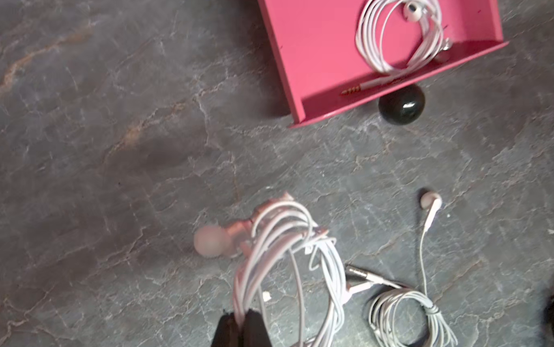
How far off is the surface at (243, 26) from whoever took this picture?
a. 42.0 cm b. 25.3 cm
b
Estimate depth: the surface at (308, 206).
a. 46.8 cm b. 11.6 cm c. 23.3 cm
c
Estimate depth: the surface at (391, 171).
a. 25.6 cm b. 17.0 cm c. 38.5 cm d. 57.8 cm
a
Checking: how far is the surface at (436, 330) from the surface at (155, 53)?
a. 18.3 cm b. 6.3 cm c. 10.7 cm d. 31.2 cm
d
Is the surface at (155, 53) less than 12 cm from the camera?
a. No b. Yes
a
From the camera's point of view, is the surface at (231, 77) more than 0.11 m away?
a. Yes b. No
a
